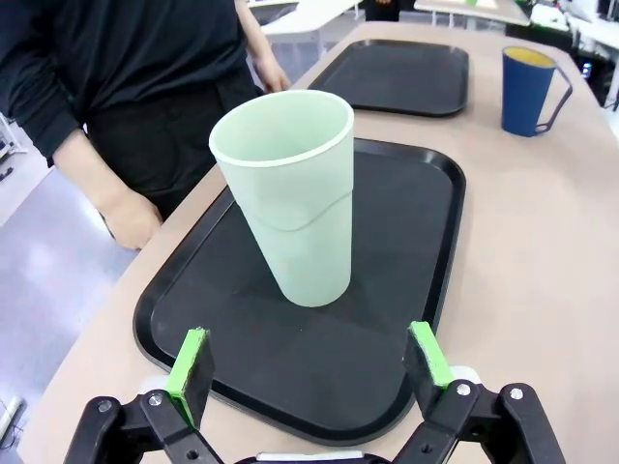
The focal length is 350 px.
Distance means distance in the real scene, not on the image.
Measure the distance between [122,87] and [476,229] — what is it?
1.568ft

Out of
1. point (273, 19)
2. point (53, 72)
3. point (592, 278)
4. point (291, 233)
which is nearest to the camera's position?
point (291, 233)

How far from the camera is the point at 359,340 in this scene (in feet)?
0.890

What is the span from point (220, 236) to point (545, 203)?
373 mm

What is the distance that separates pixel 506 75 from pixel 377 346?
0.387 meters

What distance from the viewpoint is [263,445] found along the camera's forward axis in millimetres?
227

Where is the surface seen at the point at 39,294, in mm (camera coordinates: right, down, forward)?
(-1589, 332, 1608)

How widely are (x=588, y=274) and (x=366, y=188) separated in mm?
263

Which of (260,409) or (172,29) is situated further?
(172,29)

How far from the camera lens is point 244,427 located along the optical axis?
0.781ft

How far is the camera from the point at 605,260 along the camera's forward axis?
10.79 inches

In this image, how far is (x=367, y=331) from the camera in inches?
10.86

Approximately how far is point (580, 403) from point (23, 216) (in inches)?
129.12

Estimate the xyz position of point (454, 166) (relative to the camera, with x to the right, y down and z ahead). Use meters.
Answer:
(0.168, -0.083, 0.377)

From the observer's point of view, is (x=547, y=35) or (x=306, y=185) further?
(x=547, y=35)

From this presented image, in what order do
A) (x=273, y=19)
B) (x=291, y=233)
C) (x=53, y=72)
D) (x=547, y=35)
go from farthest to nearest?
1. (x=547, y=35)
2. (x=273, y=19)
3. (x=53, y=72)
4. (x=291, y=233)

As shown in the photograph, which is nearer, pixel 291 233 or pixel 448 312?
pixel 291 233

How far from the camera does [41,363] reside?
4.268ft

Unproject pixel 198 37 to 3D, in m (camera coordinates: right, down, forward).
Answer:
(-0.159, -0.289, 0.430)

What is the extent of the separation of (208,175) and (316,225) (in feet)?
0.942

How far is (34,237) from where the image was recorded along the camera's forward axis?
1.974 metres

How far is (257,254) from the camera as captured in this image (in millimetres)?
346

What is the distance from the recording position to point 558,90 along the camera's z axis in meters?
0.513
